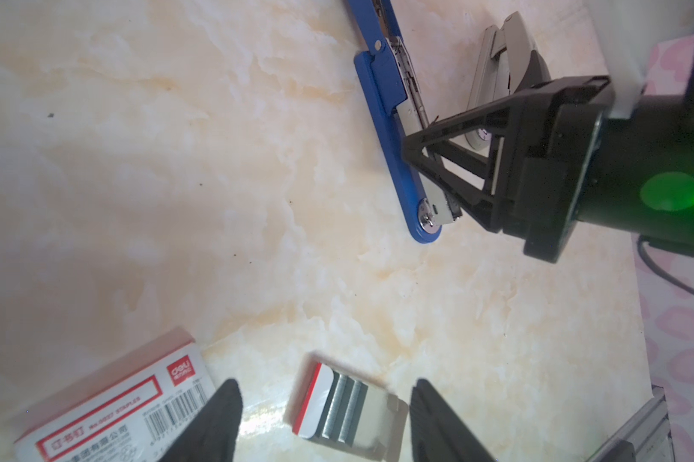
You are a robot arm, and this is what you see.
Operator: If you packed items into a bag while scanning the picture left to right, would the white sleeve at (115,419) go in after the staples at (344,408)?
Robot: No
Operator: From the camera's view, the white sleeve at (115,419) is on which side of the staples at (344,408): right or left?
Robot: Left
